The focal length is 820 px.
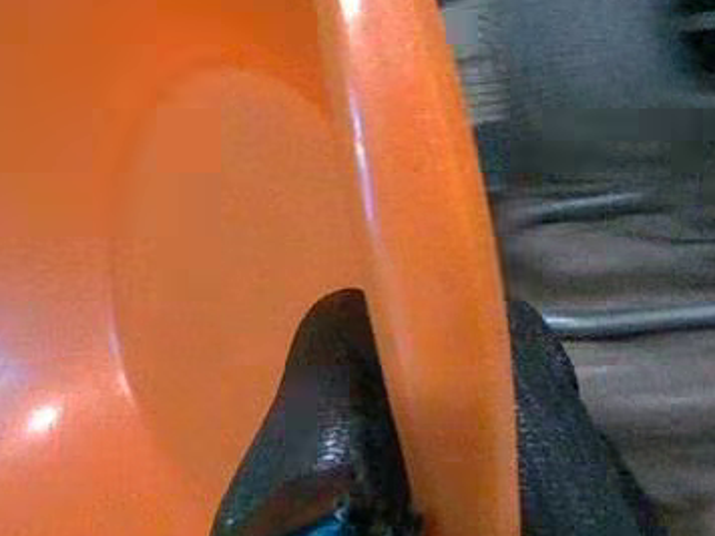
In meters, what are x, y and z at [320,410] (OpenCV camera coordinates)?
(-0.003, 0.011, 0.064)

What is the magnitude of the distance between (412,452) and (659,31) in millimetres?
629

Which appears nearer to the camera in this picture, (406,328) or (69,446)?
(406,328)

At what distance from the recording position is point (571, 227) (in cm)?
86.5

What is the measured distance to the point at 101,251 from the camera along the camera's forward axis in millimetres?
176

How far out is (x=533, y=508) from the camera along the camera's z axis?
6.1 centimetres

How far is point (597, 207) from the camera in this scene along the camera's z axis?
0.82 m

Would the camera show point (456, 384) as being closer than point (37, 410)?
Yes

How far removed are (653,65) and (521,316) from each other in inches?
24.26

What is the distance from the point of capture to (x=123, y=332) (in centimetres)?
17.8

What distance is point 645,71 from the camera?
2.085 ft

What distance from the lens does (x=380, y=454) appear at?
6.1cm

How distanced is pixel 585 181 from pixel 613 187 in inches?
1.07

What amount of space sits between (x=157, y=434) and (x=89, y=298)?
1.34 inches

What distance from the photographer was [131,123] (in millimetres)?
159

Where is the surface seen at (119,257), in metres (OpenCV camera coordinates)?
(-0.051, -0.002, 0.174)

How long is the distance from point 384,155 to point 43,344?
14.7 cm

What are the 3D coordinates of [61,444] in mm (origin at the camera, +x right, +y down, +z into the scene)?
(-67, 40, 182)

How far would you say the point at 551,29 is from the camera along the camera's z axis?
2.082ft
